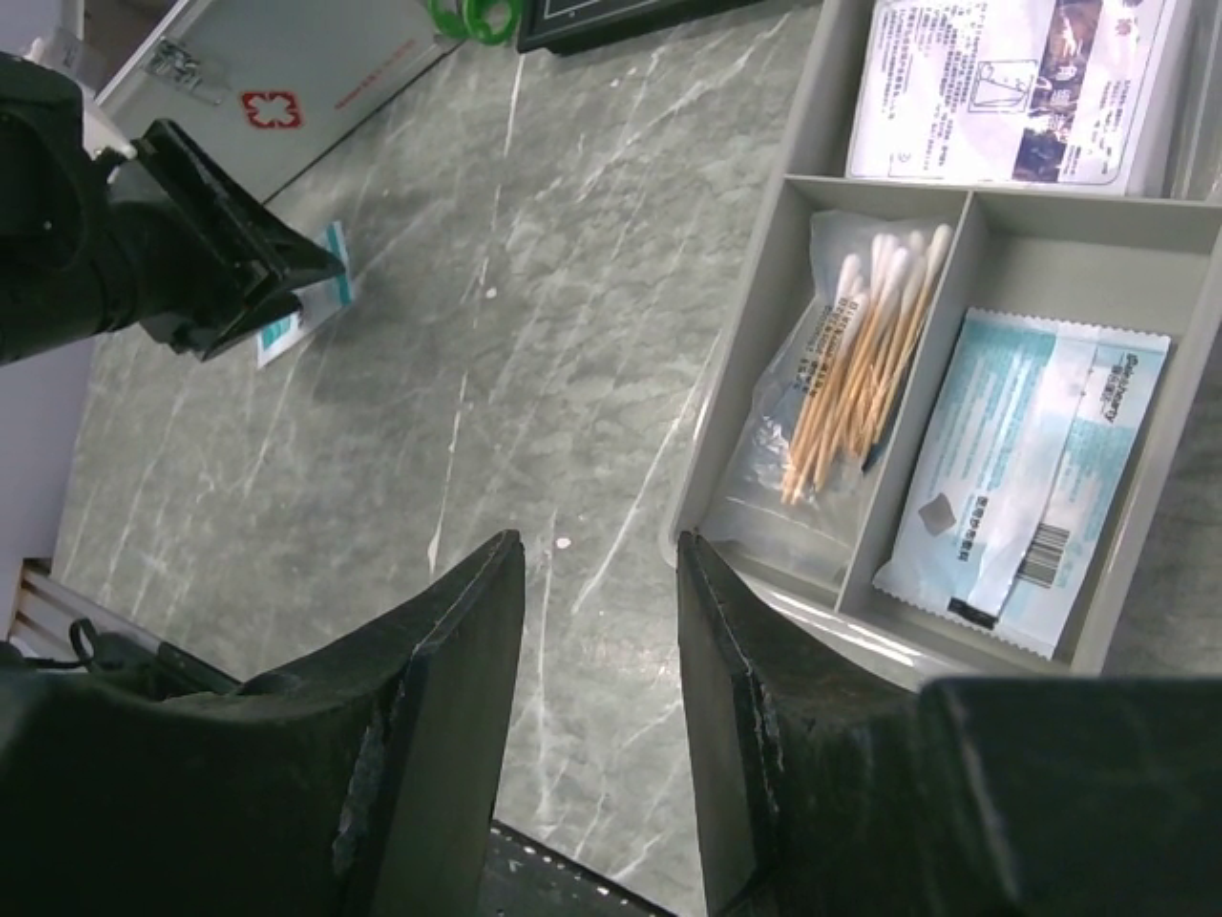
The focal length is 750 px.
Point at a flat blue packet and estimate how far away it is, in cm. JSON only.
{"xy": [1022, 469], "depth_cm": 24.1}
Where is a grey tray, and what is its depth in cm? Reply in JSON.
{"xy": [736, 449], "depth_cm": 28.1}
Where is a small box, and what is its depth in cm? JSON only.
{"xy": [1022, 86], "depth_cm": 23.4}
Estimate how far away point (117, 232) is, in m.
0.35
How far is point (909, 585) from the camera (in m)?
0.26
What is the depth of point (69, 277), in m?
0.32
